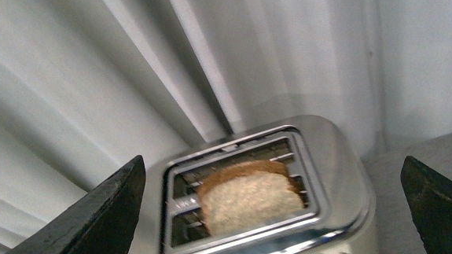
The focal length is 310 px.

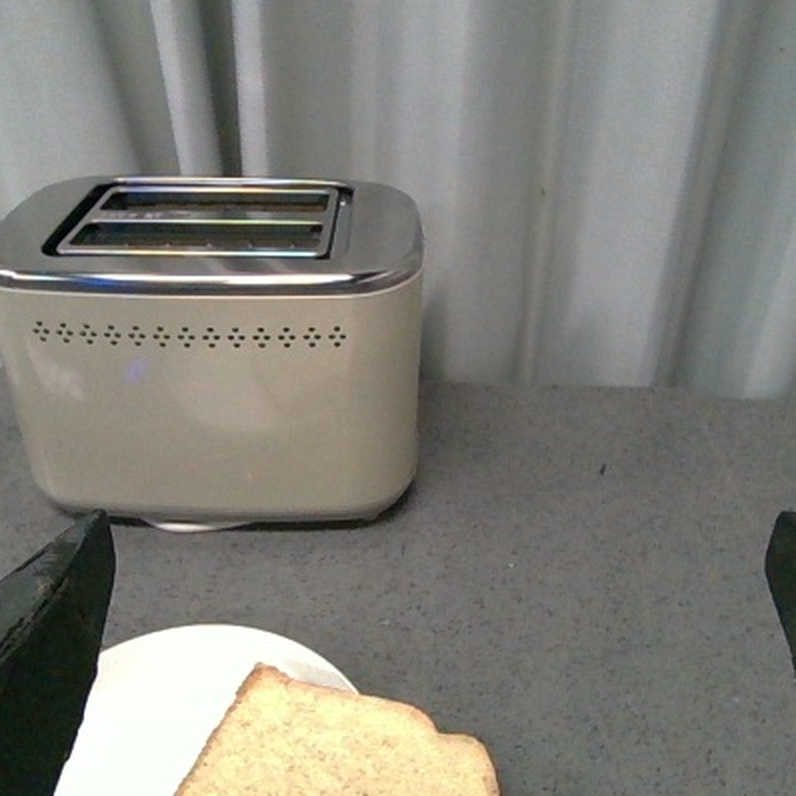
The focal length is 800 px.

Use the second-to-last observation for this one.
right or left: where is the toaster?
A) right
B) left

A

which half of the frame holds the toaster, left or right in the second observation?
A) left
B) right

A

